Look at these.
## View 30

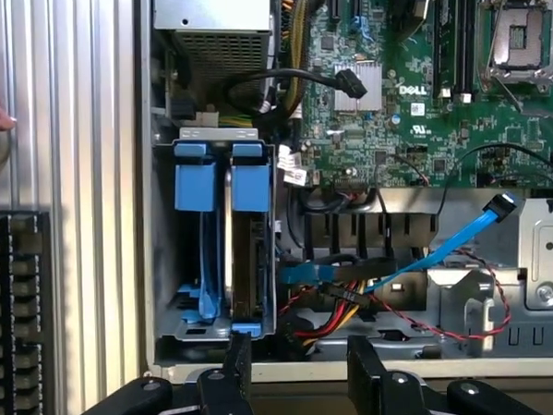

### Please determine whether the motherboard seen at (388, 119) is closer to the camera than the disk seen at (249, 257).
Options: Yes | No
No

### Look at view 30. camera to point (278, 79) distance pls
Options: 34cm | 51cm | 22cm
34cm

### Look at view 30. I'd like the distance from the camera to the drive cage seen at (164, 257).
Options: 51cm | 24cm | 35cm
24cm

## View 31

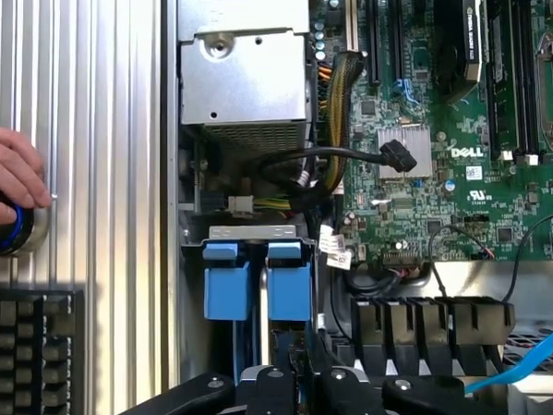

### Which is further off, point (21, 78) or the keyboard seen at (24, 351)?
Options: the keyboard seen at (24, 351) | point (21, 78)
point (21, 78)

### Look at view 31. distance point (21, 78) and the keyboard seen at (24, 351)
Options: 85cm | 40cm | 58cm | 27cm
27cm

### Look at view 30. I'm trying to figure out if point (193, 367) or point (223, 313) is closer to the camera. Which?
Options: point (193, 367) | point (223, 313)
point (193, 367)

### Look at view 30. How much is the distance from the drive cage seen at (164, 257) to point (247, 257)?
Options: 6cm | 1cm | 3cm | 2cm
6cm

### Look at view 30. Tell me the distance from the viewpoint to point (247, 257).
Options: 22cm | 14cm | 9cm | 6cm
22cm

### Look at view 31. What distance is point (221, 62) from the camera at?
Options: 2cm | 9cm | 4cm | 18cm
18cm

